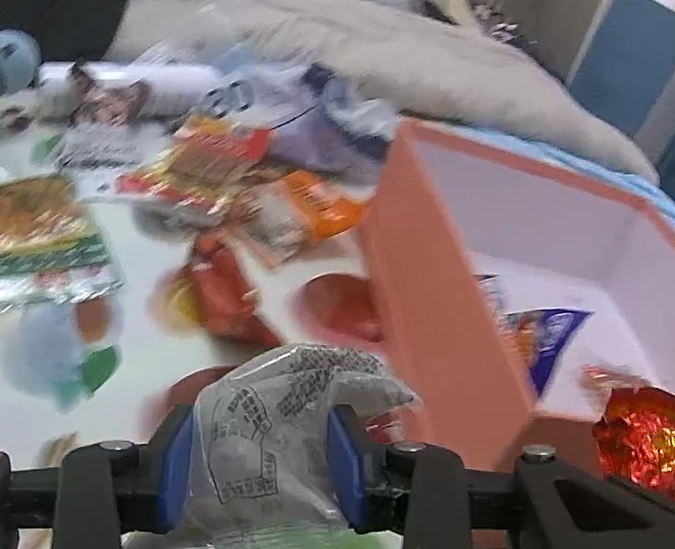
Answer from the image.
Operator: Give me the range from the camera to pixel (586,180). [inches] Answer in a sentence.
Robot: Pixel (586,180) has a depth from the camera of 22.4 in.
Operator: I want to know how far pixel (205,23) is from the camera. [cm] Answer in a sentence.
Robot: The distance from the camera to pixel (205,23) is 69.1 cm.
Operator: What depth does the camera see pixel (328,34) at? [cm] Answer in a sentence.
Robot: The camera is separated from pixel (328,34) by 84.7 cm.
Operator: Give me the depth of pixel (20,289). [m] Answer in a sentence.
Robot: Looking through the camera, pixel (20,289) is about 0.365 m away.
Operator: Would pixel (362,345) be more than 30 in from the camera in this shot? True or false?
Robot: False.
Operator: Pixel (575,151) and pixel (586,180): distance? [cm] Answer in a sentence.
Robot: A string stretched from pixel (575,151) to pixel (586,180) would measure 44.4 cm.
